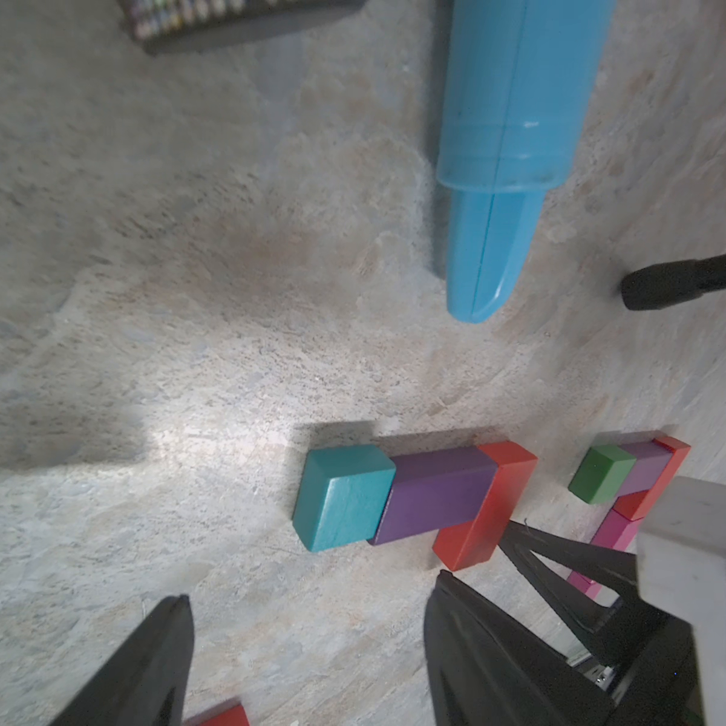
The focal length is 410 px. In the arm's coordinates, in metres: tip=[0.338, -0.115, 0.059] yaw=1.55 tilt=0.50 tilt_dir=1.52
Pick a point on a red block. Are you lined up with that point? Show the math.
Red block: at (466, 542)
Where the gripper would land: (243, 484)
Offset right in the image: about 0.099 m
Offset up in the image: about -0.064 m
Image right, in the arm's axes = (cos(yaw), sin(yaw)) = (cos(1.55), sin(1.55)) = (0.021, 1.000)
Image up, in the arm's axes = (-sin(yaw), cos(yaw)) = (-1.000, 0.021)
Move = offset right * image right + offset up * image up = 0.099 * (0.021, 1.000) + (-0.064) * (-1.000, 0.021) = (0.066, 0.098) m
Target = tip + move = (0.338, -0.115) + (0.066, 0.098) = (0.404, -0.017) m
Distance to move = sqrt(0.066^2 + 0.098^2) = 0.118 m
Lined up (within 0.02 m)? 0.118 >= 0.02, so no
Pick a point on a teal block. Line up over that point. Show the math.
Teal block: at (348, 475)
Where the gripper would land: (243, 484)
Offset right in the image: about 0.031 m
Offset up in the image: about 0.001 m
Image right, in the arm's axes = (cos(yaw), sin(yaw)) = (cos(1.55), sin(1.55)) = (0.021, 1.000)
Image up, in the arm's axes = (-sin(yaw), cos(yaw)) = (-1.000, 0.021)
Move = offset right * image right + offset up * image up = 0.031 * (0.021, 1.000) + 0.001 * (-1.000, 0.021) = (0.000, 0.031) m
Target = tip + move = (0.338, -0.115) + (0.000, 0.031) = (0.338, -0.084) m
Distance to move = sqrt(0.000^2 + 0.031^2) = 0.031 m
Lined up before moving (within 0.02 m)? 0.031 >= 0.02, so no
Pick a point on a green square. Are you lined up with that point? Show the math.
Green square: at (607, 464)
Where the gripper would land: (243, 484)
Offset right in the image: about 0.212 m
Offset up in the image: about -0.064 m (as if seen from straight overhead; perspective puts the point's pixel above the landing spot)
Image right, in the arm's axes = (cos(yaw), sin(yaw)) = (cos(1.55), sin(1.55)) = (0.021, 1.000)
Image up, in the arm's axes = (-sin(yaw), cos(yaw)) = (-1.000, 0.021)
Move = offset right * image right + offset up * image up = 0.212 * (0.021, 1.000) + (-0.064) * (-1.000, 0.021) = (0.068, 0.211) m
Target = tip + move = (0.338, -0.115) + (0.068, 0.211) = (0.406, 0.096) m
Distance to move = sqrt(0.068^2 + 0.211^2) = 0.222 m
Lined up (within 0.02 m)? 0.222 >= 0.02, so no
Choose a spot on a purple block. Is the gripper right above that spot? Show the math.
Purple block: at (441, 482)
Where the gripper would land: (243, 484)
Offset right in the image: about 0.073 m
Offset up in the image: about -0.017 m
Image right, in the arm's axes = (cos(yaw), sin(yaw)) = (cos(1.55), sin(1.55)) = (0.021, 1.000)
Image up, in the arm's axes = (-sin(yaw), cos(yaw)) = (-1.000, 0.021)
Move = offset right * image right + offset up * image up = 0.073 * (0.021, 1.000) + (-0.017) * (-1.000, 0.021) = (0.019, 0.073) m
Target = tip + move = (0.338, -0.115) + (0.019, 0.073) = (0.357, -0.042) m
Distance to move = sqrt(0.019^2 + 0.073^2) = 0.075 m
Lined up (within 0.02 m)? 0.075 >= 0.02, so no
